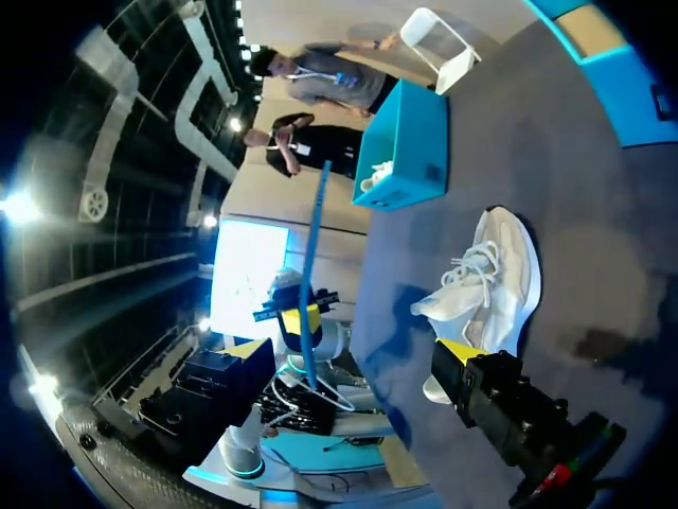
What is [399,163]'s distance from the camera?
1.435 ft

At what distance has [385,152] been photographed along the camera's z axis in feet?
2.625

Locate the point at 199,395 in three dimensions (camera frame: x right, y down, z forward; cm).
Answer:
(-5.2, 4.5, 5.1)

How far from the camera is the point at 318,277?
2.107m

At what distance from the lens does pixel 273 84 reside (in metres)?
1.766

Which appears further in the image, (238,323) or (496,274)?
(238,323)

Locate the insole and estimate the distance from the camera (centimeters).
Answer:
(466, 291), 23.0 centimeters

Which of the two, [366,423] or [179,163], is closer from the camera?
[366,423]

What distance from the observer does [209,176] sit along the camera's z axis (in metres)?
4.782

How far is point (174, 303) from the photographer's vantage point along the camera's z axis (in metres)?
4.432

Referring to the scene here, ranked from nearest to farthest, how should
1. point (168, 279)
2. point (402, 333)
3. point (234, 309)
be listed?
point (402, 333), point (234, 309), point (168, 279)

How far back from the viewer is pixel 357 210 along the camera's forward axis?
2.103 m

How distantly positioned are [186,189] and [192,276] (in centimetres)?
238.1

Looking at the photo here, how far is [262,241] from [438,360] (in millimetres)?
1971

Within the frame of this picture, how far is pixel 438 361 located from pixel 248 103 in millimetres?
6865

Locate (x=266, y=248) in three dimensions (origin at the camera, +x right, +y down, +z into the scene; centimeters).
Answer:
(-77.9, -10.8, 187.3)

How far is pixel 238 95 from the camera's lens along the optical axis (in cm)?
438.5

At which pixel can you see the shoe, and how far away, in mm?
(482, 278), 230 mm

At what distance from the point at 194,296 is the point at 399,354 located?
6.645 metres
